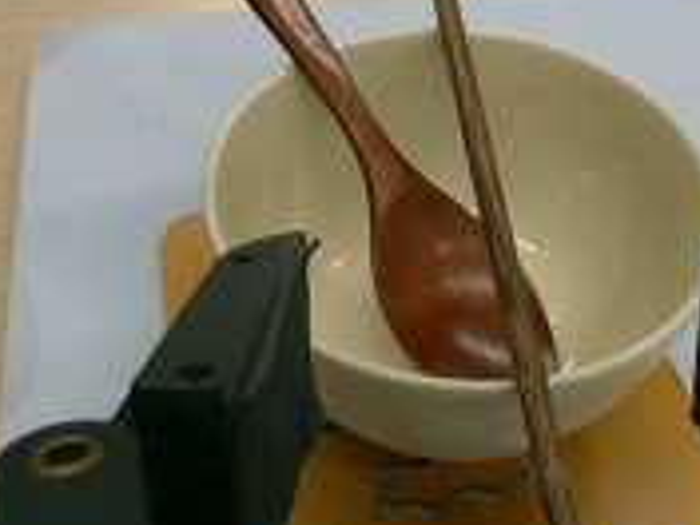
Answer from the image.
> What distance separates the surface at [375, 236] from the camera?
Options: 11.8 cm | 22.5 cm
22.5 cm
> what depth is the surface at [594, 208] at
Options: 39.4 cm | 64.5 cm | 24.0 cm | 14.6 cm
24.0 cm
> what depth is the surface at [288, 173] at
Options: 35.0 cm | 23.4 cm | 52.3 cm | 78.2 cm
23.4 cm
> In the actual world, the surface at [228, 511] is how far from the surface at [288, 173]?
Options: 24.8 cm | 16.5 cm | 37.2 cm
16.5 cm
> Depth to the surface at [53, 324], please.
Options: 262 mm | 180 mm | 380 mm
262 mm
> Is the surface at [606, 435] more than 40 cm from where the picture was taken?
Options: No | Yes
No
